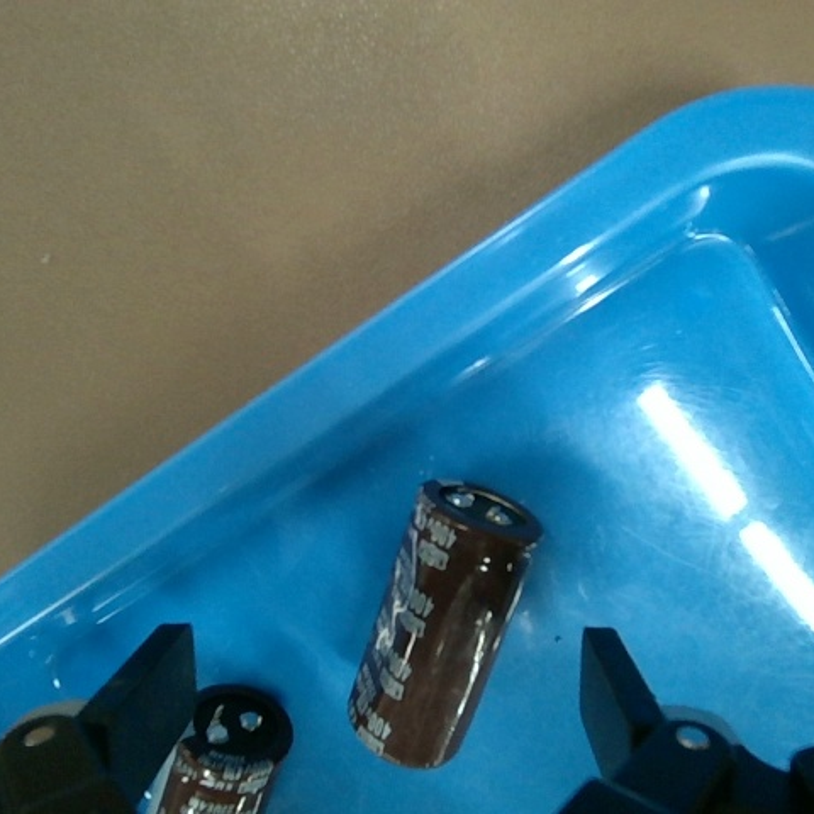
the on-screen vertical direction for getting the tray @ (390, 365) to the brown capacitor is down
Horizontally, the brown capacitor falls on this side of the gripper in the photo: right
